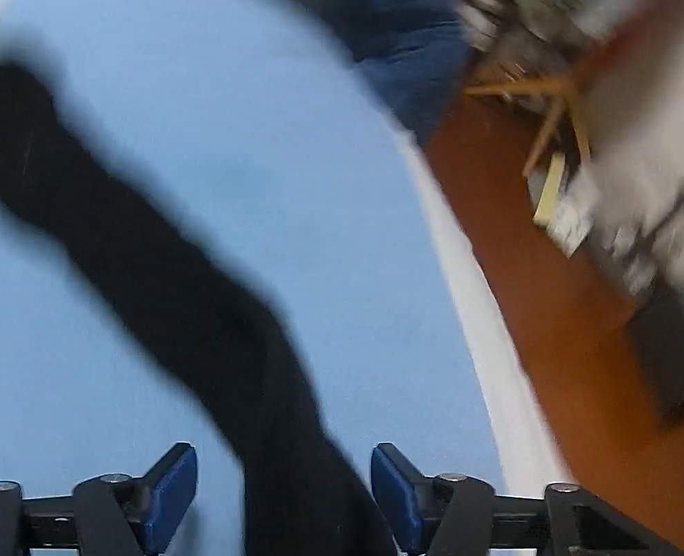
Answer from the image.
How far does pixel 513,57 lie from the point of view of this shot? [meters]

1.5

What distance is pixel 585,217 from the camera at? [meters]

1.2

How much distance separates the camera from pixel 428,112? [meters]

0.5

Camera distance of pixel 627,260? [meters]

1.2

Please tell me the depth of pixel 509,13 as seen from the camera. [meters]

1.5

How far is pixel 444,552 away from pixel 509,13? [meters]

1.8

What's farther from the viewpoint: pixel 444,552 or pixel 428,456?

pixel 428,456

